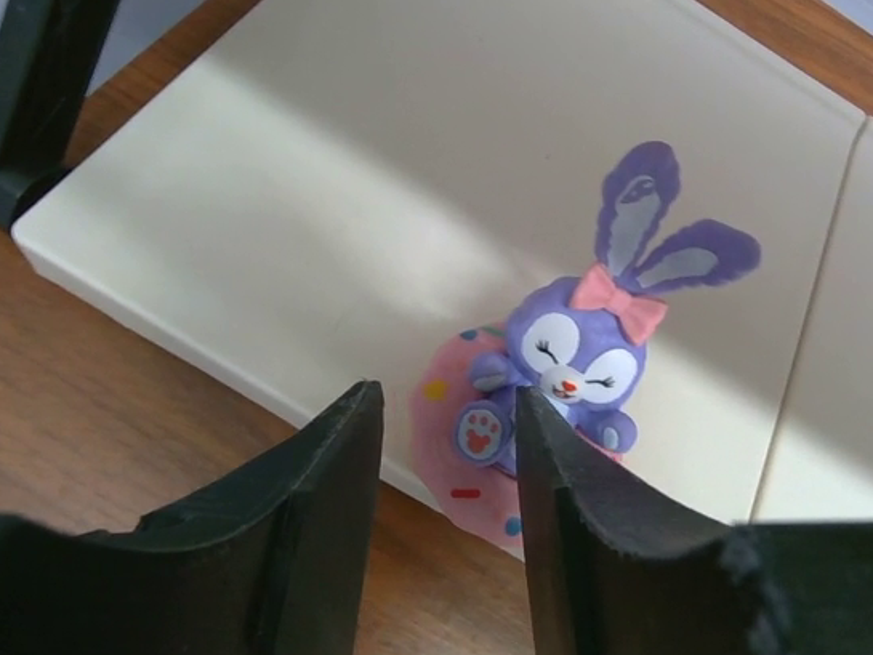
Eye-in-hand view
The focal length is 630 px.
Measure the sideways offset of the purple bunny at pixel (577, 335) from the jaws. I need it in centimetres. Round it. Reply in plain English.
Relative to the jaws, the side-to-side position of the purple bunny at pixel (577, 335) is 3 centimetres to the right.
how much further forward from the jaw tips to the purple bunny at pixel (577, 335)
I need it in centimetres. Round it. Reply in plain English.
The forward distance from the fingertips along the gripper's axis to the purple bunny at pixel (577, 335) is 1 centimetre.
